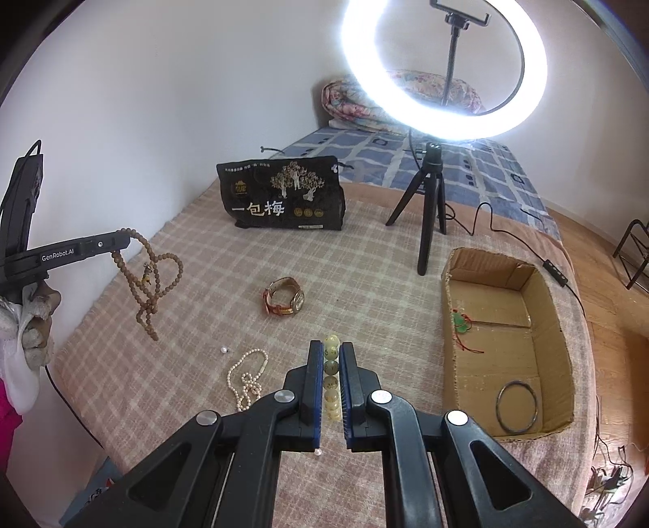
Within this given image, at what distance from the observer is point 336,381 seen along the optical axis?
11.8 cm

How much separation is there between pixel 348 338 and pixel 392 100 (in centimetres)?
31.2

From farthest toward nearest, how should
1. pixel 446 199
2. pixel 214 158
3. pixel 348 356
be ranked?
1. pixel 214 158
2. pixel 446 199
3. pixel 348 356

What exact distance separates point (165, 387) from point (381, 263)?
0.382 metres

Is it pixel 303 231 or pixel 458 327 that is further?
pixel 303 231

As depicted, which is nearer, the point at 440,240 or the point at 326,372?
the point at 326,372

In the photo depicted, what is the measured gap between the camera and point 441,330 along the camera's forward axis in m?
0.308

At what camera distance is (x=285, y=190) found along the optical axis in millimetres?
424

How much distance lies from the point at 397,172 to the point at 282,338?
0.602m

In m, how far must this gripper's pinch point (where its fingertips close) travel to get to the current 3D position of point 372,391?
0.050

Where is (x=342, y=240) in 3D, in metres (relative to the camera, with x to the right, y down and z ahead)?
(0.030, -0.074, 0.444)

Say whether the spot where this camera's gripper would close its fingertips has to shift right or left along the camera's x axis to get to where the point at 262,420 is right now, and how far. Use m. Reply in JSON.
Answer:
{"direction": "left", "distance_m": 0.021}

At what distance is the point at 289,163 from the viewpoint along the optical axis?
0.380 meters

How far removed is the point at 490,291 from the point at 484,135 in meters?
0.236

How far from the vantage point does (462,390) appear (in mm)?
244

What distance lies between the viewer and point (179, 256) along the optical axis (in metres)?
0.444

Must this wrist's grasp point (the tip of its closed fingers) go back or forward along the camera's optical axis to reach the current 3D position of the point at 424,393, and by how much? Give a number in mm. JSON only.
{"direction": "forward", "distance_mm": 126}

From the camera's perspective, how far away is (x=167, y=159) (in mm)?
471

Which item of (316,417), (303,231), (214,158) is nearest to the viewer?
(316,417)

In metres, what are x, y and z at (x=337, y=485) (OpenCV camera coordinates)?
(0.011, 0.211, 0.195)

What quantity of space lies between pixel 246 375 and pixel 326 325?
4.85 inches

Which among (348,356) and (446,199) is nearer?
(348,356)

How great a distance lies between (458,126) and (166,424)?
543 millimetres

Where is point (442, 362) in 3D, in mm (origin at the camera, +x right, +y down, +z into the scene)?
(146, 100, 277)

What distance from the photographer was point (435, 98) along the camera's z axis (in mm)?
738

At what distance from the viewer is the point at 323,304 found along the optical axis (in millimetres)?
353

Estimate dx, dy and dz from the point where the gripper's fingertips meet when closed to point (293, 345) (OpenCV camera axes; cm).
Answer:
(-4.4, 4.4, 18.2)
